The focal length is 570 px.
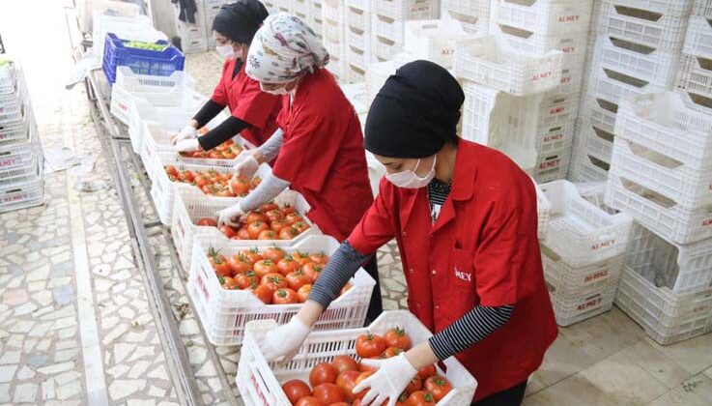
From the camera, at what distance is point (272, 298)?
7.20 ft

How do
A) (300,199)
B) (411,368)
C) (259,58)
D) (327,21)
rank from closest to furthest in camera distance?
(411,368)
(259,58)
(300,199)
(327,21)

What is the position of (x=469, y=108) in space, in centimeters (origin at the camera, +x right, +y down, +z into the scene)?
(81, -67, 400)

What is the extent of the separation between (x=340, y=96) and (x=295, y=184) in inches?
18.0

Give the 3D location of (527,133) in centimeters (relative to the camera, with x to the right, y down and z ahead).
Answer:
(129, -52, 424)

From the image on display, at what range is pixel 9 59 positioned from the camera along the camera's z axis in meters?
5.21

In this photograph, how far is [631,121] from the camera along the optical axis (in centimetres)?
320

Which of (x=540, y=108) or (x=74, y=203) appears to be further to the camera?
(x=74, y=203)

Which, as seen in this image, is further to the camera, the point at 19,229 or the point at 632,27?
the point at 19,229

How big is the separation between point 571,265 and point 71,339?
3079 millimetres

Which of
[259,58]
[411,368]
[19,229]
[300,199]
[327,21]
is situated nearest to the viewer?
[411,368]

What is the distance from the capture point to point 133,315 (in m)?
3.68

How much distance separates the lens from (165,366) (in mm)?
3283

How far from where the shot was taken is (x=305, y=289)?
2.21 m

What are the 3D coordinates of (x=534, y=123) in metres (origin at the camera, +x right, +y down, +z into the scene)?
(1.31, -0.59, 4.16)

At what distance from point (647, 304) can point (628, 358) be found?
0.39 metres

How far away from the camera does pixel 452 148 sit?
1.66 metres

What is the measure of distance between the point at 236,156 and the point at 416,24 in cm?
194

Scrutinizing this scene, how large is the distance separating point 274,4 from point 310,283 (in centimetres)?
763

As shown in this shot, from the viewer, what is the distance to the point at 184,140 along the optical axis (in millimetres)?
3432

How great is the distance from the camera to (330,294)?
1903 millimetres

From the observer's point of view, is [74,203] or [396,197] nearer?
[396,197]

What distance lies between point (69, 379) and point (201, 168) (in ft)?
4.59
